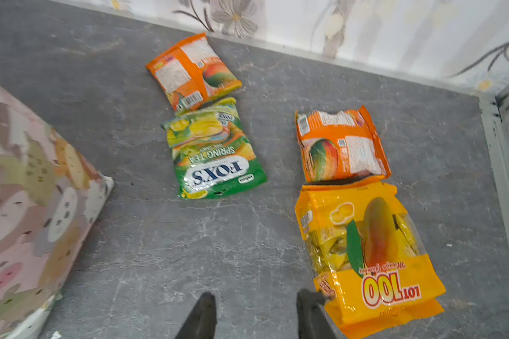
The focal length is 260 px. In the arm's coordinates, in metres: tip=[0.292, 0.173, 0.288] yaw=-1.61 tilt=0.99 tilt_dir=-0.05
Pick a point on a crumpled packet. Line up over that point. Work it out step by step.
Crumpled packet: at (341, 145)
Going straight down, the gripper lands at: (248, 316)
Offset right in the picture: about 0.143 m
Offset up in the picture: about 0.217 m
Picture right, in the arm's axes = (cos(yaw), sin(yaw)) = (cos(-1.61), sin(-1.61)) = (-0.039, -0.999)
Picture up, in the arm's axes = (-sin(yaw), cos(yaw)) = (0.999, -0.039)
Move = offset right * picture right + offset up * picture up = 0.143 * (-0.039, -0.999) + 0.217 * (0.999, -0.039) = (0.211, -0.151) m
New position = tip + move = (0.292, 0.173) + (0.211, -0.151) = (0.503, 0.022) m
Distance to move = sqrt(0.211^2 + (-0.151)^2) = 0.259 m
Lined up before moving (within 0.02 m)? 0.259 >= 0.02, so no
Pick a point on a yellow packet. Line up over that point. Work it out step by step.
Yellow packet: at (370, 256)
Going straight down, the gripper lands at: (248, 316)
Offset right in the picture: about 0.147 m
Offset up in the picture: about 0.058 m
Picture right, in the arm's axes = (cos(yaw), sin(yaw)) = (cos(-1.61), sin(-1.61)) = (-0.039, -0.999)
Picture up, in the arm's axes = (-sin(yaw), cos(yaw)) = (0.999, -0.039)
Move = offset right * picture right + offset up * picture up = 0.147 * (-0.039, -0.999) + 0.058 * (0.999, -0.039) = (0.052, -0.149) m
New position = tip + move = (0.292, 0.173) + (0.052, -0.149) = (0.344, 0.024) m
Distance to move = sqrt(0.052^2 + (-0.149)^2) = 0.158 m
Lined up before moving (within 0.02 m)? 0.158 >= 0.02, so no
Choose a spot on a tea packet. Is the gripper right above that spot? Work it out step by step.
Tea packet: at (216, 153)
Going straight down, the gripper lands at: (248, 316)
Offset right in the picture: about -0.052 m
Offset up in the picture: about 0.203 m
Picture right, in the arm's axes = (cos(yaw), sin(yaw)) = (cos(-1.61), sin(-1.61)) = (-0.039, -0.999)
Picture up, in the arm's axes = (-sin(yaw), cos(yaw)) = (0.999, -0.039)
Move = offset right * picture right + offset up * picture up = -0.052 * (-0.039, -0.999) + 0.203 * (0.999, -0.039) = (0.205, 0.044) m
New position = tip + move = (0.292, 0.173) + (0.205, 0.044) = (0.497, 0.217) m
Distance to move = sqrt(0.205^2 + 0.044^2) = 0.210 m
Lined up (within 0.02 m)? 0.210 >= 0.02, so no
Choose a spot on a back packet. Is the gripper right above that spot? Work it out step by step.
Back packet: at (192, 71)
Going straight down, the gripper lands at: (248, 316)
Offset right in the picture: about -0.105 m
Offset up in the picture: about 0.359 m
Picture right, in the arm's axes = (cos(yaw), sin(yaw)) = (cos(-1.61), sin(-1.61)) = (-0.039, -0.999)
Picture up, in the arm's axes = (-sin(yaw), cos(yaw)) = (0.999, -0.039)
Move = offset right * picture right + offset up * picture up = -0.105 * (-0.039, -0.999) + 0.359 * (0.999, -0.039) = (0.363, 0.091) m
New position = tip + move = (0.292, 0.173) + (0.363, 0.091) = (0.655, 0.264) m
Distance to move = sqrt(0.363^2 + 0.091^2) = 0.374 m
Lined up (within 0.02 m)? 0.374 >= 0.02, so no
